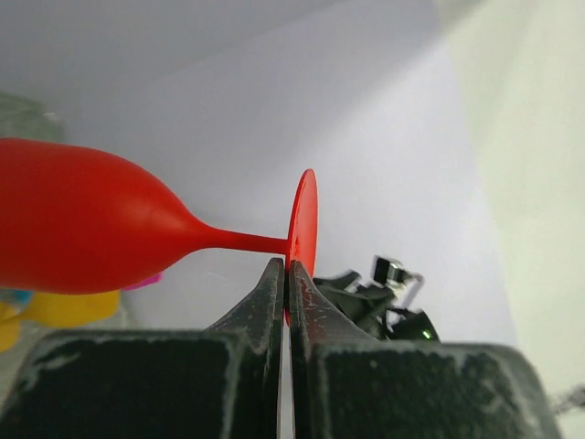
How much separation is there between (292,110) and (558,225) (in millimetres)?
687

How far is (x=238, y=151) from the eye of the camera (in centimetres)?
80.8

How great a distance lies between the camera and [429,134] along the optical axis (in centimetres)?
79.2

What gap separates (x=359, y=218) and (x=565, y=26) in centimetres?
60.5

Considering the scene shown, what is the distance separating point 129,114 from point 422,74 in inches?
25.98

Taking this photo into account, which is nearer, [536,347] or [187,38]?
[187,38]

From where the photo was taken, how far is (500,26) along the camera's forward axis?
76.4 cm

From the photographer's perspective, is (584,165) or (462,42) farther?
(584,165)

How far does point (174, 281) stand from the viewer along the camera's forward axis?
85.9cm

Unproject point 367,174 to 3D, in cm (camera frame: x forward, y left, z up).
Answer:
(80.7, -17.2, 10.7)

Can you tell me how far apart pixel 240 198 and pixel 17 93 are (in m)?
0.479

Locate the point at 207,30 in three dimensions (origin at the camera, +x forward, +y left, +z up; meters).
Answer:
(0.686, 0.162, 0.370)

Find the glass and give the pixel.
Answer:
[78, 230]

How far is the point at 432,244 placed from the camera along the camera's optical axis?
0.838 meters

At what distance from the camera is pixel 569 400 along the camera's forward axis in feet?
2.583

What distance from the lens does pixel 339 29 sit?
0.756 metres

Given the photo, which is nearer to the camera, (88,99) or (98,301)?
(98,301)

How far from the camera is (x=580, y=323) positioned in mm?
888
